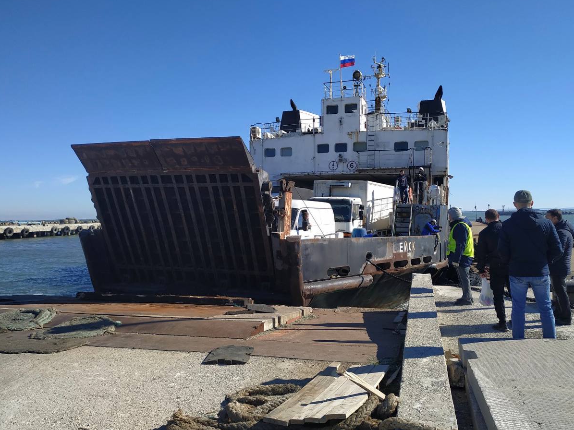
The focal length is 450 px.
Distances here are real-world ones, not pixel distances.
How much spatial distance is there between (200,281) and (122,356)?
3.92 meters

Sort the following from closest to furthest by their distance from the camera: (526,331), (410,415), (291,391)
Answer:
(410,415) < (291,391) < (526,331)

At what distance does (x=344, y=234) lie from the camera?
11078mm

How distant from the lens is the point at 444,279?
14.0m

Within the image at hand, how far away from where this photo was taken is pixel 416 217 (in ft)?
43.2

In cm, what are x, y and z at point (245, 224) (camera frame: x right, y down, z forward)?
(-75, 17, 803)

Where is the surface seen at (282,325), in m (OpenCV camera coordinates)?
(-0.07, 1.52, 6.19)

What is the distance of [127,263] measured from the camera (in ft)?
30.9

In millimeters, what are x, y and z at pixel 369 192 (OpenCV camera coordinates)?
(2315, -631, 12650)

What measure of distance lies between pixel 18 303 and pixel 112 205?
97.4 inches

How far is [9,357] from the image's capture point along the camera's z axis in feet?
16.2

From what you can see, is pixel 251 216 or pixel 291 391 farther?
pixel 251 216

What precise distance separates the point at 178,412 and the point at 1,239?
2062 inches

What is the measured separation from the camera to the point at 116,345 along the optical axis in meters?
5.33

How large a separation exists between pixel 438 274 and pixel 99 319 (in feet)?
32.3

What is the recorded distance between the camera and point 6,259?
93.7ft

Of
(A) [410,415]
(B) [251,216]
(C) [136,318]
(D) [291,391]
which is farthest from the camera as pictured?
(B) [251,216]

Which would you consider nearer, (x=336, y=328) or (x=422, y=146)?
(x=336, y=328)

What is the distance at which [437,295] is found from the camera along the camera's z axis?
27.5ft

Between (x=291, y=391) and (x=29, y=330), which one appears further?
(x=29, y=330)

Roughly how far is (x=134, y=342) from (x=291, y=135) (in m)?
12.8

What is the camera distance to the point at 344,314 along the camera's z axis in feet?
23.0

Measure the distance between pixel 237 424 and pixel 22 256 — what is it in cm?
3279
